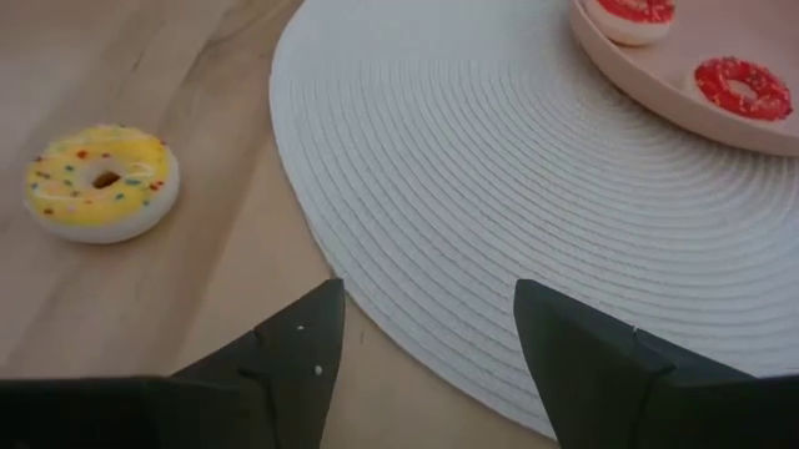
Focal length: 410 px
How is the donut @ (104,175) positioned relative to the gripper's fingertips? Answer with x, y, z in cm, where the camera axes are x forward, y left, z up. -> (3.8, 11.8, 3.8)
